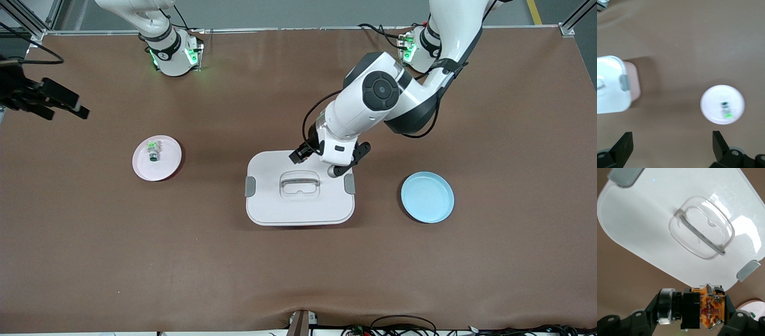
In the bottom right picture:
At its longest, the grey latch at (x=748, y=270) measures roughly 62mm.
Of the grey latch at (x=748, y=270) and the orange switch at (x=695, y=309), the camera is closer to the orange switch.
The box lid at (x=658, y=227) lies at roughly 242mm from the camera.
